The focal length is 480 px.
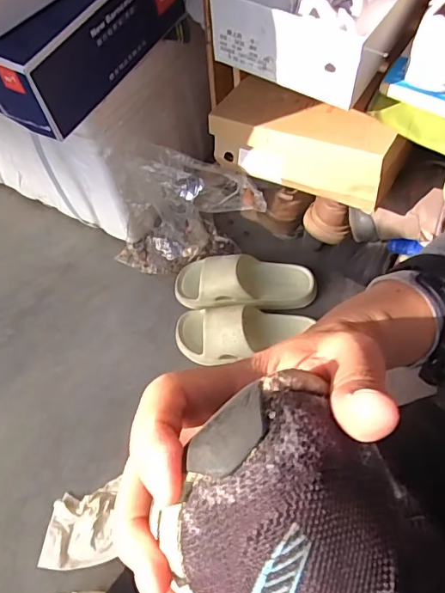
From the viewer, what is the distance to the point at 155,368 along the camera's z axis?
0.838m

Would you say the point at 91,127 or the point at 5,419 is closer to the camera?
the point at 91,127

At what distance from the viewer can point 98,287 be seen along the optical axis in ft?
2.995

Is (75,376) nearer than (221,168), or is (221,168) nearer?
(221,168)

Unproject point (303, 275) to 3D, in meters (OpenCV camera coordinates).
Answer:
(0.149, -0.040, 0.883)

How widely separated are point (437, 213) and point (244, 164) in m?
0.295

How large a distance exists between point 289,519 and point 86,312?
0.784 meters

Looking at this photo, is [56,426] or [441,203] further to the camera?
[56,426]

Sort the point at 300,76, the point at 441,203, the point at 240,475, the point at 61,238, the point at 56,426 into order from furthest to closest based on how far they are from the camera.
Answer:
the point at 61,238 > the point at 56,426 > the point at 441,203 > the point at 300,76 > the point at 240,475

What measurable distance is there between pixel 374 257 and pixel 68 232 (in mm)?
597

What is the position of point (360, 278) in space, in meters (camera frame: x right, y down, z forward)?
(0.247, -0.032, 0.861)

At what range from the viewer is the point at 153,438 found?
162 millimetres

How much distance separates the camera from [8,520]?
0.747m

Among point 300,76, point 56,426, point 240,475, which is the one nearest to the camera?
point 240,475

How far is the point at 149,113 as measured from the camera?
2.630 feet

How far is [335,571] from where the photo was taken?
0.159 meters

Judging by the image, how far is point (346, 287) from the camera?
880 millimetres

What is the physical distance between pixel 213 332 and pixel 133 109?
1.272 feet

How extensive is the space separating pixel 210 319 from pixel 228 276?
0.089m

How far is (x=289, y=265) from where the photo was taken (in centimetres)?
89.3

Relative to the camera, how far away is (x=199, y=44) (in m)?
0.765

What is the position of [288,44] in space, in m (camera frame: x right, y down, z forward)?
(0.078, -0.298, 0.544)

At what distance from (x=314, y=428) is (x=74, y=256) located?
861 mm
